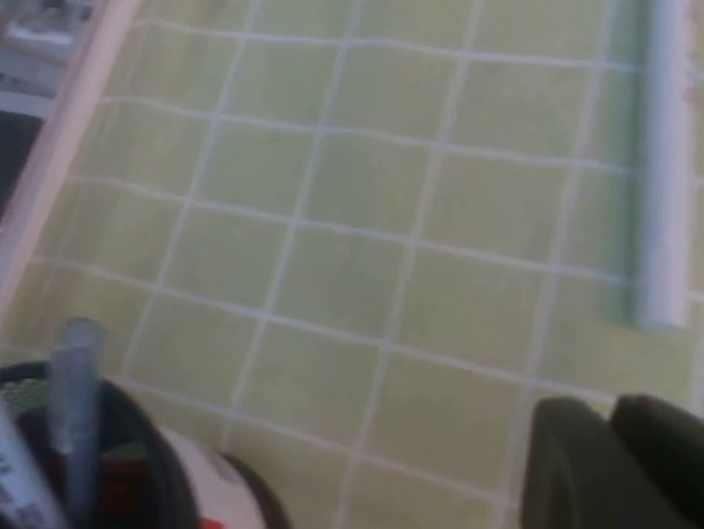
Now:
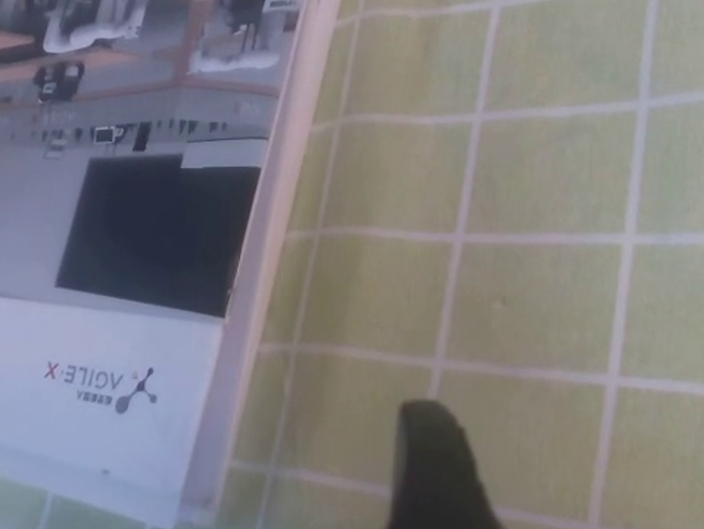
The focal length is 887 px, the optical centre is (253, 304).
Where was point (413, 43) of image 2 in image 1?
[184, 51]
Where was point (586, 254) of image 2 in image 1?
[265, 225]
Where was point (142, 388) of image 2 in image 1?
out of view
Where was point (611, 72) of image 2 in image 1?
[307, 103]
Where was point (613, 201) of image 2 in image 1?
[288, 191]
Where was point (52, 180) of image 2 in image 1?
out of view
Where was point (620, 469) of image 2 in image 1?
[253, 370]
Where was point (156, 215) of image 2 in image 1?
out of view
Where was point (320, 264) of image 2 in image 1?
[86, 203]
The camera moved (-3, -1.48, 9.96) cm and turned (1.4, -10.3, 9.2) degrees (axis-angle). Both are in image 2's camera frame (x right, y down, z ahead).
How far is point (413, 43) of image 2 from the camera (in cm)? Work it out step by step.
In image 1: (184, 51)
Lens distortion: small
Corrected for the turn = (184, 51) rotated by (-1.4, 10.3, -9.2) degrees = (306, 76)
Disparity in x = 306 - 413 = -107 px
Pixels from centre = 306 - 253 = 53 px
Depth = (focal length * move right - pixels from centre * move ahead) / disparity = (887 * (-3) - 53 * 9.96) / (-107) = (-2661 - 527.88) / (-107) = -3188.88 / (-107) = 29.8 cm
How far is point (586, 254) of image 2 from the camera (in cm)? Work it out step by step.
In image 1: (265, 225)
Lens distortion: small
Corrected for the turn = (265, 225) rotated by (-1.4, 10.3, -9.2) degrees = (414, 232)
Disparity in x = 414 - 586 = -172 px
Pixels from centre = 414 - 253 = 161 px
Depth = (focal length * move right - pixels from centre * move ahead) / disparity = (887 * (-3) - 161 * 9.96) / (-172) = (-2661 - 1603.56) / (-172) = -4264.56 / (-172) = 24.8 cm
